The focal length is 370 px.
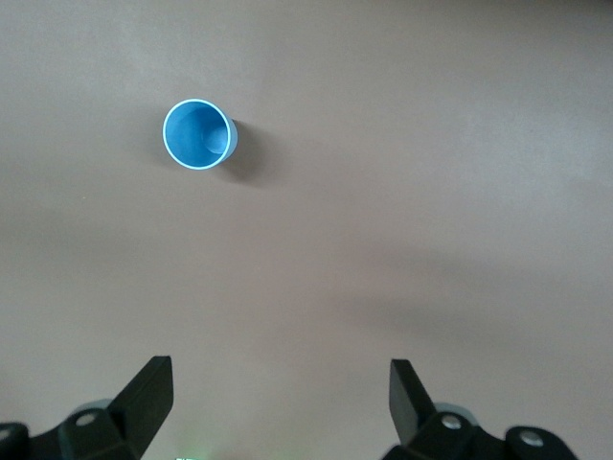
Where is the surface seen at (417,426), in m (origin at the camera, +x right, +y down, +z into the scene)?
(0.033, 0.060, 0.113)

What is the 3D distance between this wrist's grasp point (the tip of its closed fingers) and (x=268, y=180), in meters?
0.401

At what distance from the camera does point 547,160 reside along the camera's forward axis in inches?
20.86

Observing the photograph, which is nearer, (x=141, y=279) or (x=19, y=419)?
(x=141, y=279)

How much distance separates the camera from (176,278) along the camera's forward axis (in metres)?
0.573

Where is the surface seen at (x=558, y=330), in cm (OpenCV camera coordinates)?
(40.2, 15.8, 59.0)

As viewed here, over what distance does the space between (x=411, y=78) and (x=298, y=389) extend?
20.13 inches

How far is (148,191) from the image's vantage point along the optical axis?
54.2cm

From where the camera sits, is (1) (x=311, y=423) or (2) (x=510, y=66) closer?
(2) (x=510, y=66)

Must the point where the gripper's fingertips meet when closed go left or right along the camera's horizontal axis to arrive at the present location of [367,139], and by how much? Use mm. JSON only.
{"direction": "right", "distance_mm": 93}

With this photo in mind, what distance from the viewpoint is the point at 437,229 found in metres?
0.553

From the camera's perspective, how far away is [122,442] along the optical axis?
0.310 feet

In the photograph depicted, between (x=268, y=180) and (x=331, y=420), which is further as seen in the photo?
(x=331, y=420)

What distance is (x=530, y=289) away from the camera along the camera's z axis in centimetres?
57.4

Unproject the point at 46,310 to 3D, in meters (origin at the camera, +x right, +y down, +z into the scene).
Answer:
(-0.419, 0.127, 0.586)

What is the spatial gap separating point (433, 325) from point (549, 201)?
0.831 feet

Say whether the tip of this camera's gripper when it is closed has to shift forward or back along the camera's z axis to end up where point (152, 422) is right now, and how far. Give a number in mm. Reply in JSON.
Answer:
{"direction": "back", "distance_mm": 32}

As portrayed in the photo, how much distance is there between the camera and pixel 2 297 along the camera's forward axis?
580 millimetres

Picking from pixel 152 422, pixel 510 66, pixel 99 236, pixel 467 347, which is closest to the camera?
pixel 152 422

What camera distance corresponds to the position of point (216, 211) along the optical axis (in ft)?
1.800

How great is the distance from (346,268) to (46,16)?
1.761 ft

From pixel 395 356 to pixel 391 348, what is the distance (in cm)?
1.6

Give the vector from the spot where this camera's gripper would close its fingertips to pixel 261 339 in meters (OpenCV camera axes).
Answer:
(-0.066, 0.114, 0.432)

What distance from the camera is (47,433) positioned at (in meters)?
0.104

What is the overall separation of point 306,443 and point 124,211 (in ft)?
1.605

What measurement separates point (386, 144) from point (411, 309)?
257mm

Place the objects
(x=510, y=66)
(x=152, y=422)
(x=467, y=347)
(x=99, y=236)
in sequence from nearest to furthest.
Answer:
(x=152, y=422) < (x=510, y=66) < (x=99, y=236) < (x=467, y=347)
